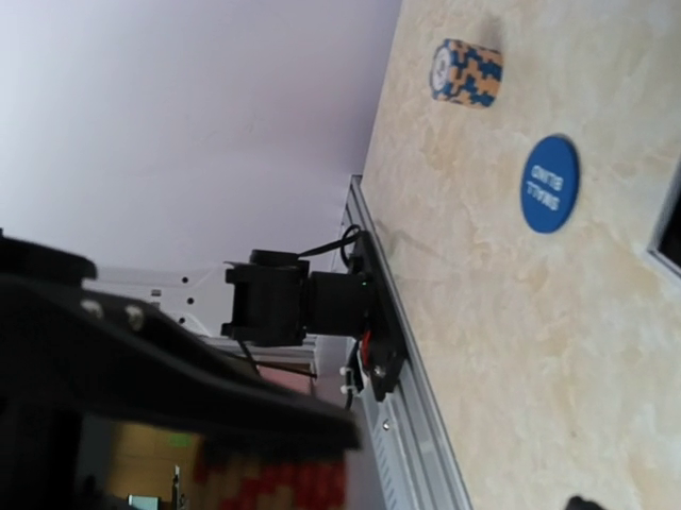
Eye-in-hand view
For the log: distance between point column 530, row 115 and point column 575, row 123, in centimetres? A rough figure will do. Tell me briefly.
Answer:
approx 4 centimeters
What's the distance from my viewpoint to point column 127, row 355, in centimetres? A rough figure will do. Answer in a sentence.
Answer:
It's 10 centimeters away.
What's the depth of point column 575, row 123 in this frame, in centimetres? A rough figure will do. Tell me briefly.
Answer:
24 centimeters, roughly.
